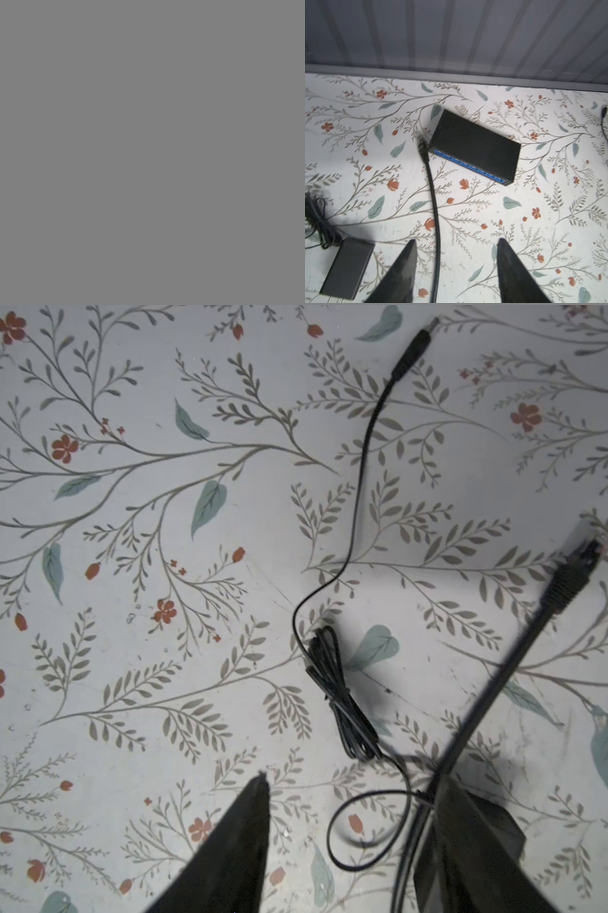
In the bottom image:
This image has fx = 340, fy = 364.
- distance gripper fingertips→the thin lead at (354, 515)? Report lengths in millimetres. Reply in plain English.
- The distance from the fingertips to the thin lead at (354, 515) is 132 millimetres.
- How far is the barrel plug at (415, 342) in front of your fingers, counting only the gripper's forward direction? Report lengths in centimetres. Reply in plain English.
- Looking down the gripper's axis, the fingertips are behind the barrel plug at (415, 342) by 16.2 centimetres.
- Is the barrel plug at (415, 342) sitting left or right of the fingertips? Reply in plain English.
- The side of the gripper that the barrel plug at (415, 342) is on is the right.
